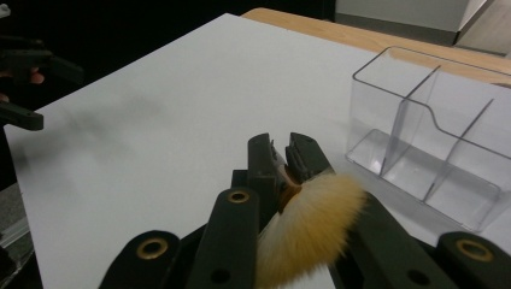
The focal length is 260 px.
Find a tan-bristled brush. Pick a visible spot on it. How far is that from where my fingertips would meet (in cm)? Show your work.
Where the fingertips would meet: pixel (275, 159), depth ≈ 11.2 cm
Tan-bristled brush: pixel (304, 235), depth ≈ 6.7 cm
Forward = object depth − fingertip depth = 6.7 − 11.2 = -4.5 cm
Right of the fingertips ≈ 0.4 cm
Down from the fingertips ≈ 1.7 cm
Straight-line distance = √(forward² + right² + down²) = √((-4.5)² + 0.4² + 1.7²) = 4.8 cm
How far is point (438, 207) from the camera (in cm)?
22.7
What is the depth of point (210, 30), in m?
0.57
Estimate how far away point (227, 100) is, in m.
0.39
